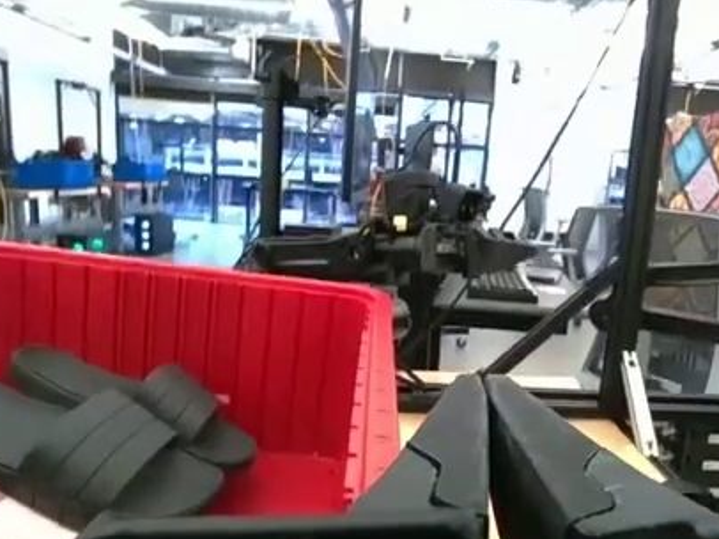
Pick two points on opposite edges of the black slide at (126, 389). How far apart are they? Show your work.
Physical size ~ 22.4 cm
Edges: (18, 349), (251, 436)
Apparent size = sqrt((251 - 18)**2 + (436 - 349)**2) = 249 px
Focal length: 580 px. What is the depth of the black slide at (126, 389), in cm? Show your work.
Depth = focal length * physical size / apparent size = 580 * 22.4 / 249 = 52.2 cm
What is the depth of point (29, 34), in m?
5.050
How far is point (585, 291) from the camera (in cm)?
83.2
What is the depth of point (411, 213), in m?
0.740
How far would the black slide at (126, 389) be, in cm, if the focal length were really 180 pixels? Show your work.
Depth = focal length * physical size / apparent size = 180 * 22.4 / 249 = 16.2 cm
